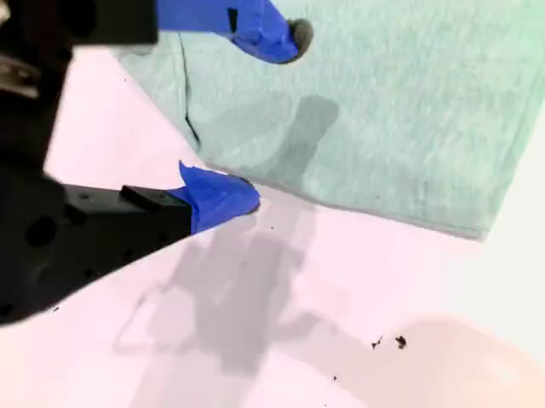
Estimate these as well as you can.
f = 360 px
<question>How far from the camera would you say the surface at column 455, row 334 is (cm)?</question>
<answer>Approximately 12.4 cm.</answer>
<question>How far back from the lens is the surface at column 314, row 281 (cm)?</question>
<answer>Approximately 15.1 cm.</answer>
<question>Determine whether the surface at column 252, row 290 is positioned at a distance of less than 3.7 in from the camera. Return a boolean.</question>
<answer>False</answer>
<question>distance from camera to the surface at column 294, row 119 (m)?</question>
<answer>Approximately 0.174 m.</answer>
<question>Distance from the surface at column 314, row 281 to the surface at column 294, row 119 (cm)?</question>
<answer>Approximately 8.3 cm.</answer>
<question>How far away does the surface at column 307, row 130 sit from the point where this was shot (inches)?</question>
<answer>Approximately 6.6 in.</answer>
